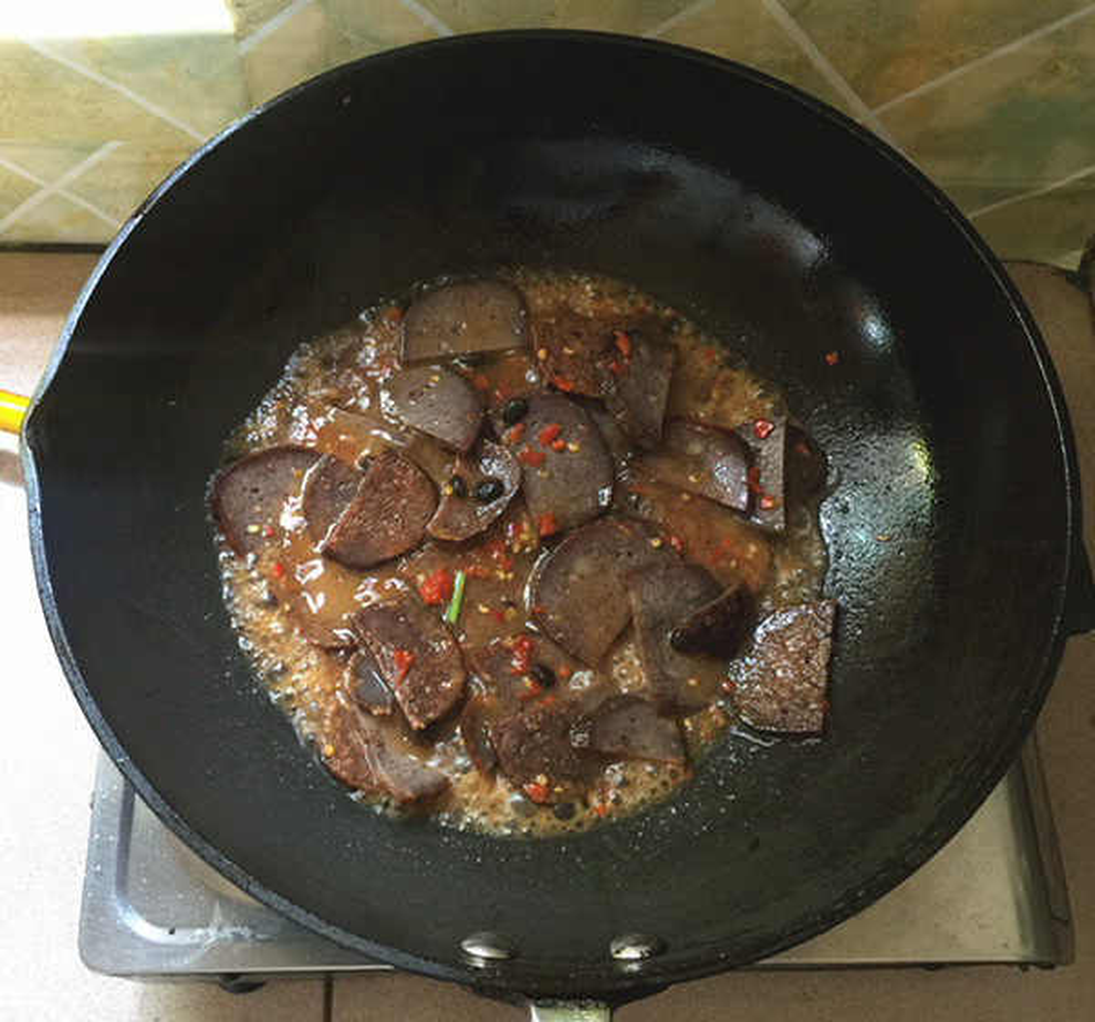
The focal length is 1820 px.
Q1. Could you estimate how far the black wok is from the camera, in mm?
A1. roughly 647 mm

Q2. distance camera the stir-fried pork blood slice seen at column 657, row 628
Answer in mm.
A2. roughly 612 mm

Q3. Between the stainless steel stove top seen at column 263, row 944 and the food in pan seen at column 528, row 550, how far is it, in mm?
A3. roughly 158 mm

Q4. What depth would a depth sensor at the camera report for the food in pan, in mm?
A4. roughly 628 mm

